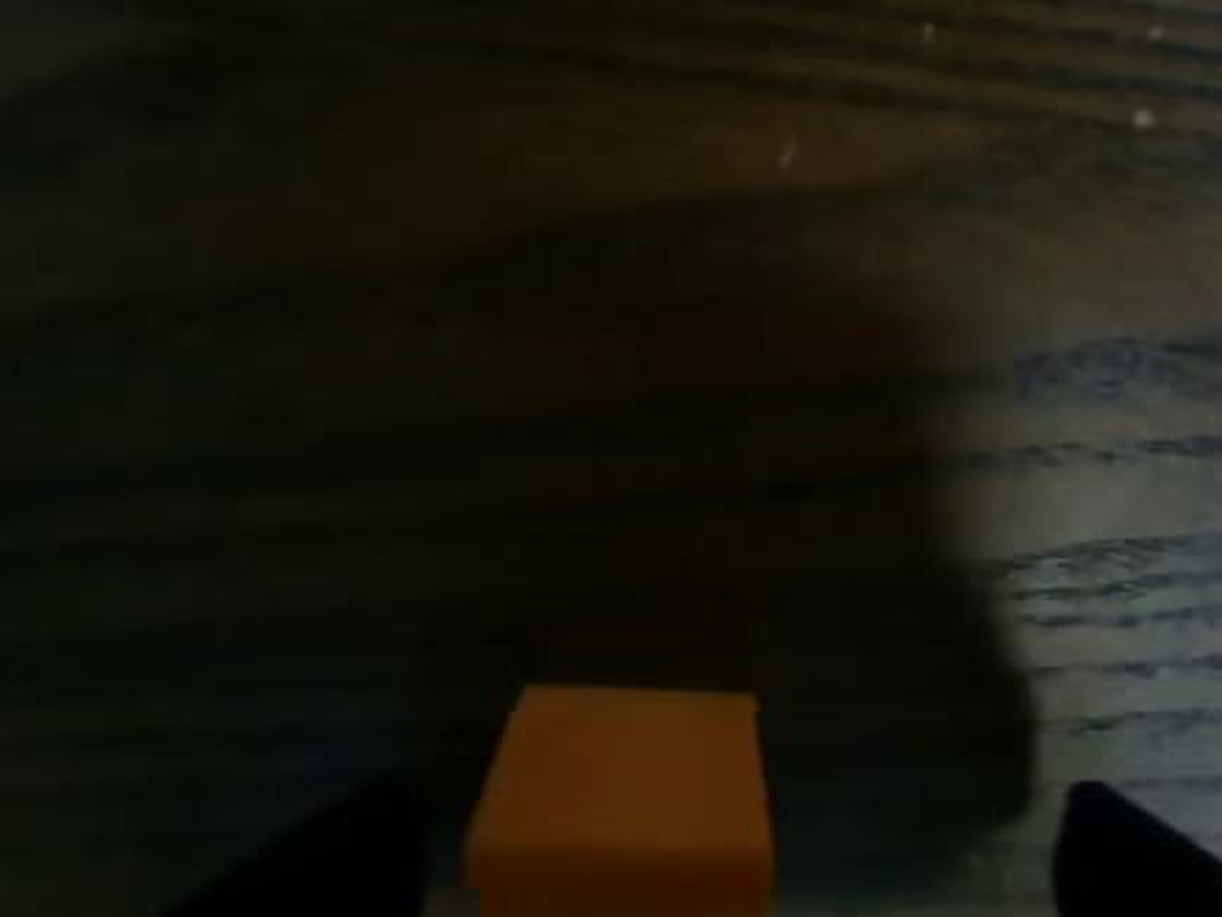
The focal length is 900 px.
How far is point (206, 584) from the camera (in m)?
0.09
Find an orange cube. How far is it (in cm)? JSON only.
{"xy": [620, 832], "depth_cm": 7.3}
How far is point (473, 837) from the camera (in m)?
0.07
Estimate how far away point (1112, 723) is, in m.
0.10
